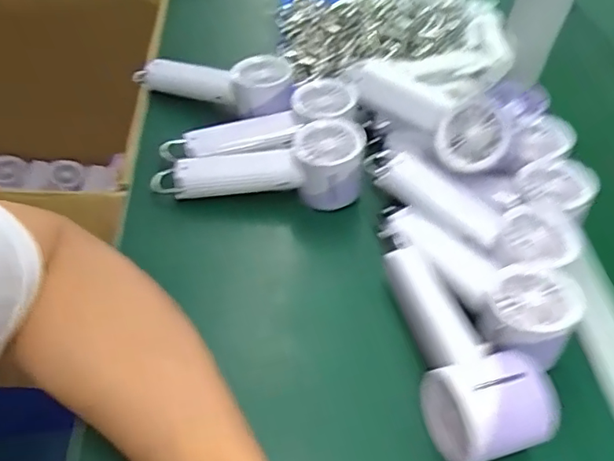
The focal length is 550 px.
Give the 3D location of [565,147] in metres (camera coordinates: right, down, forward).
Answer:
(0.244, -0.078, 0.521)

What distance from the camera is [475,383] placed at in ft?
1.172

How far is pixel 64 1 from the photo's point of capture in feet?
2.624

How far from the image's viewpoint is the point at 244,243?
1.760 ft

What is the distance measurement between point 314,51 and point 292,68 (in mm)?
35

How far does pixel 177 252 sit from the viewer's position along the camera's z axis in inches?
21.18

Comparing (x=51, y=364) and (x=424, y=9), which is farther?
(x=424, y=9)

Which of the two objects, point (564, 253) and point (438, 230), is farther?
point (438, 230)

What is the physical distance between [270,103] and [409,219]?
7.41 inches

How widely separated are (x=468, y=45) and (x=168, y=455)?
0.548 metres

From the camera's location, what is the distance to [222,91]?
22.97 inches

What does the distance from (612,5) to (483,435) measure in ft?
4.415

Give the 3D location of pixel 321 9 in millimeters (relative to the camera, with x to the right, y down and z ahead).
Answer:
(18, -281, 700)

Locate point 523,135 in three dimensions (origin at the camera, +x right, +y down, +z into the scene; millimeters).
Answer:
(211, -93, 539)

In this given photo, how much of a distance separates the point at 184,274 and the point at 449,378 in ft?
0.919

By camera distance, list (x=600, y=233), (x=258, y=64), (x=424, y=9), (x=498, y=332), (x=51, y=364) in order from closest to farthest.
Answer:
(x=51, y=364) → (x=498, y=332) → (x=258, y=64) → (x=424, y=9) → (x=600, y=233)

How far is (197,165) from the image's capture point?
1.720ft

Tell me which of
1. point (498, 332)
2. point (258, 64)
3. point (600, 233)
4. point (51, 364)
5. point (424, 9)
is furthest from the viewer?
point (600, 233)

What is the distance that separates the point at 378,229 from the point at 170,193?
197mm

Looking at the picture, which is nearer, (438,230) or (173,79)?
(438,230)

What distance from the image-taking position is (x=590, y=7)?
4.327ft

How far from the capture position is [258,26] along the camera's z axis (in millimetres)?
828

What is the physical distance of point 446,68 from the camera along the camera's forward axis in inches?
23.44
